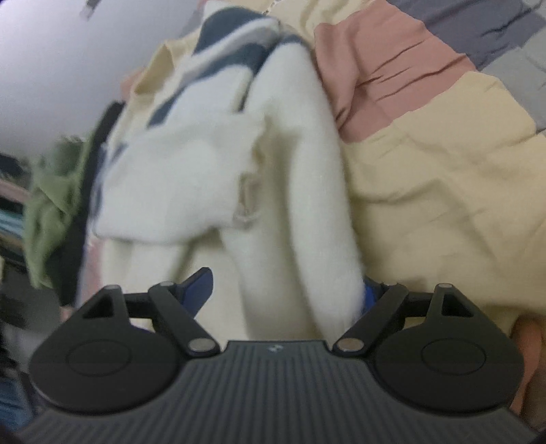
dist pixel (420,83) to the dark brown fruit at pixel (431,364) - Not in view
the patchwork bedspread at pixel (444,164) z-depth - 131mm
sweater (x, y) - (293,191)
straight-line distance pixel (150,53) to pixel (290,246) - 1847mm
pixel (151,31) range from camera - 1210mm
